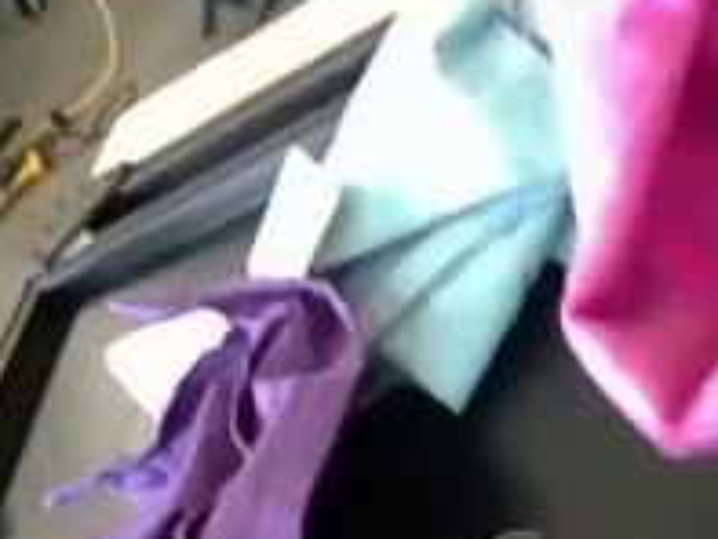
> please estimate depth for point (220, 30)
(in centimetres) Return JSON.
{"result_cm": 363.1}
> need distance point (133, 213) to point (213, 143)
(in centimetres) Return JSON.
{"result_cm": 7.8}
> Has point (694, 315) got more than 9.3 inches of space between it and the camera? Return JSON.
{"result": false}
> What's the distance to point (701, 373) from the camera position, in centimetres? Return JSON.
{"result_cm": 14.2}
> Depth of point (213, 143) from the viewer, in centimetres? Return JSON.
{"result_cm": 60.3}
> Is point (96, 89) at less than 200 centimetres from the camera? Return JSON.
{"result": false}
